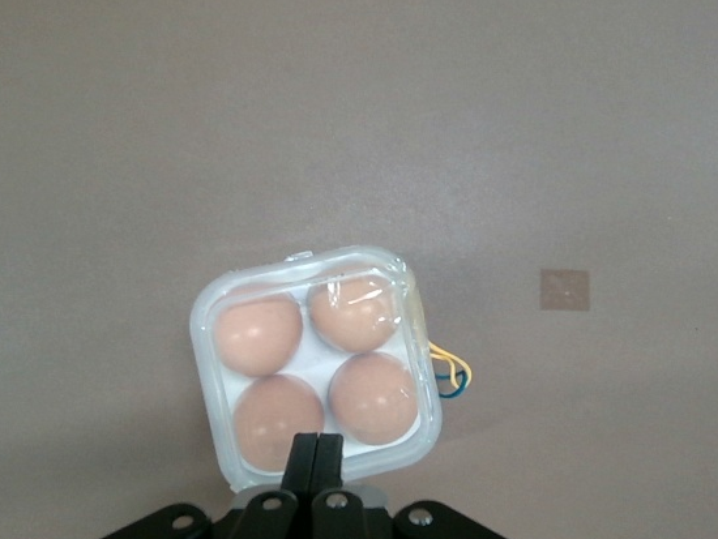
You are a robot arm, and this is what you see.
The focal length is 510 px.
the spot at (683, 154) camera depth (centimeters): 30.0
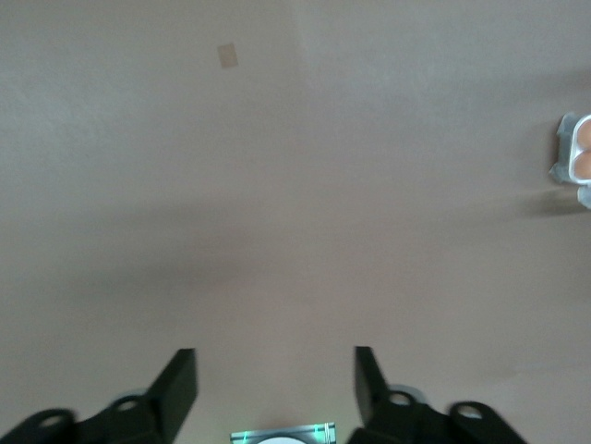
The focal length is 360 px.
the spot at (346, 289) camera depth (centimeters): 59.0
